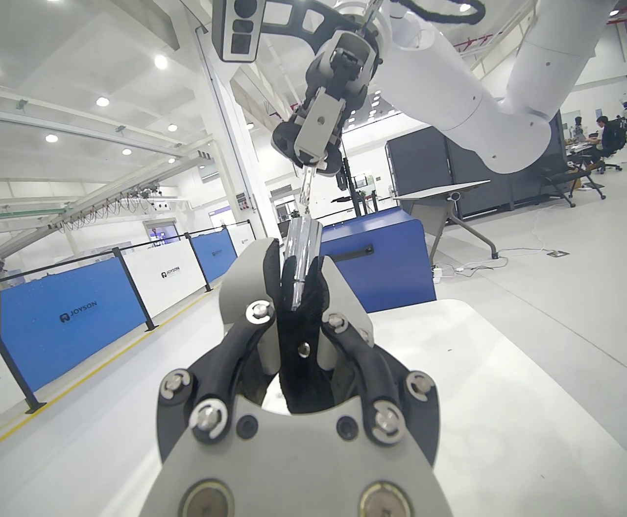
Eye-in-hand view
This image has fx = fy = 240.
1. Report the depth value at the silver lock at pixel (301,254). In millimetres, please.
121
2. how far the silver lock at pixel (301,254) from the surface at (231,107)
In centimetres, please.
559.7
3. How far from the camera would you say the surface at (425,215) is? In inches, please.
99.5
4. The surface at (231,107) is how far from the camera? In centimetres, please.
458.2
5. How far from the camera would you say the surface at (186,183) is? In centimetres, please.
650.2
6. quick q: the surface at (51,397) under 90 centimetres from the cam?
nope
